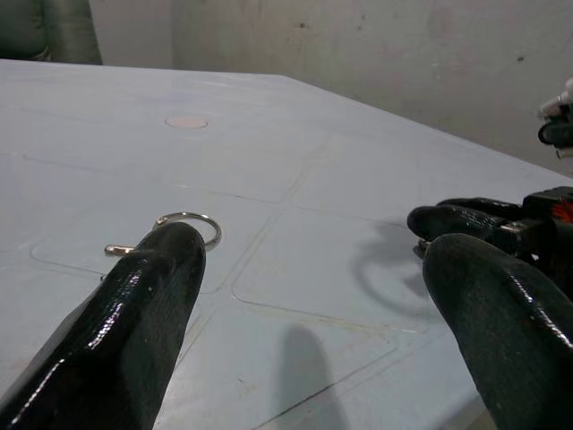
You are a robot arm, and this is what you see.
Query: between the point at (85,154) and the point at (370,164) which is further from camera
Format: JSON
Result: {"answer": "point at (370,164)"}
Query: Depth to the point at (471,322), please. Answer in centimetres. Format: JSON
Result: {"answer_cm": 8.1}
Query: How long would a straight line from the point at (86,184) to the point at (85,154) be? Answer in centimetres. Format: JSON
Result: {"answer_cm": 6.4}
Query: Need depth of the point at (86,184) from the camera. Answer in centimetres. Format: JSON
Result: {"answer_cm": 27.8}
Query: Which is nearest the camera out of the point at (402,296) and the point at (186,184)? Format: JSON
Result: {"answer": "point at (402,296)"}
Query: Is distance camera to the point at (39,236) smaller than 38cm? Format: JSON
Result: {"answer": true}
